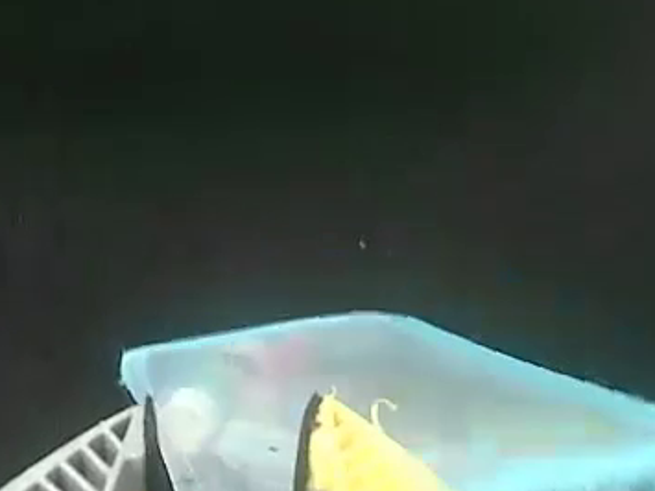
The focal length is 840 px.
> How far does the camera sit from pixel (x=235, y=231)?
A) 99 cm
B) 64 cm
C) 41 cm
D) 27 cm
C) 41 cm
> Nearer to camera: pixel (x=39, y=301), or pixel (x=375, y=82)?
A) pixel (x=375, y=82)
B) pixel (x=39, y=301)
B) pixel (x=39, y=301)
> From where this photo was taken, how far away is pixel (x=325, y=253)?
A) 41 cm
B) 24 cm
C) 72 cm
A) 41 cm
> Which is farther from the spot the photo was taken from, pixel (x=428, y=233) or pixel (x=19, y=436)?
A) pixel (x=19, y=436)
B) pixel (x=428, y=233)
B) pixel (x=428, y=233)
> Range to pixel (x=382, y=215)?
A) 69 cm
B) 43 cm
B) 43 cm
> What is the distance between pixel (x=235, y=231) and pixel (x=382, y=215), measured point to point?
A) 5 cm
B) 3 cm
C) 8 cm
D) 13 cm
C) 8 cm
